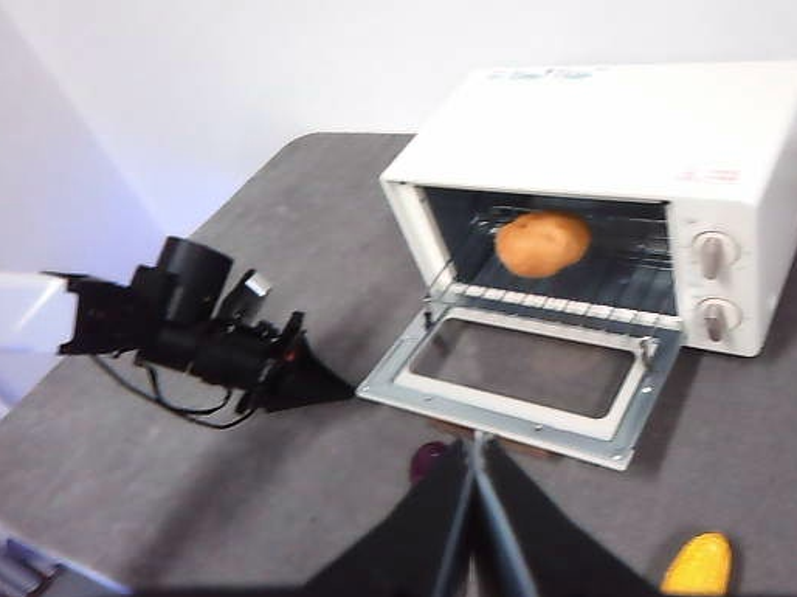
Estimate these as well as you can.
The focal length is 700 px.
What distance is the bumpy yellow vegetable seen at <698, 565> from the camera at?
20 inches
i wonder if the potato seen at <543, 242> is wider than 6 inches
No
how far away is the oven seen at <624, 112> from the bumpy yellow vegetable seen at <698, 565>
15 inches
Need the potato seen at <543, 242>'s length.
4 inches
